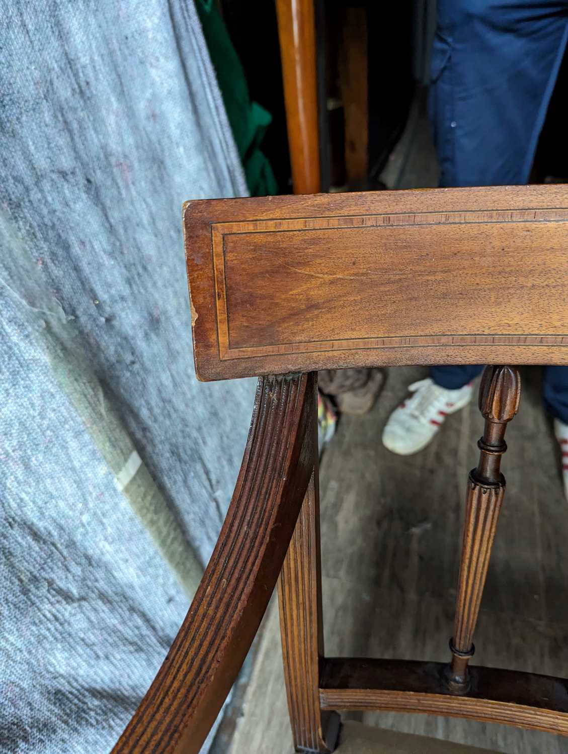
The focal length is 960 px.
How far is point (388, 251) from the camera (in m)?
0.520
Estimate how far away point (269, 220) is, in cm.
52.1
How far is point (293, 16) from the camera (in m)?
0.761
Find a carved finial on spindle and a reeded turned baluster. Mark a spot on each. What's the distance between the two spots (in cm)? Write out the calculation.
Carved finial on spindle: at (499, 393), depth ≈ 54.4 cm
Reeded turned baluster: at (480, 513), depth ≈ 57.1 cm
Offset across the image ≈ 7.3 cm
Depth offset = 57.1 - 54.4 = 2.7 cm
Distance = √(offset across the image² + depth offset²) = √(7.3² + 2.7²) = 7.8 cm
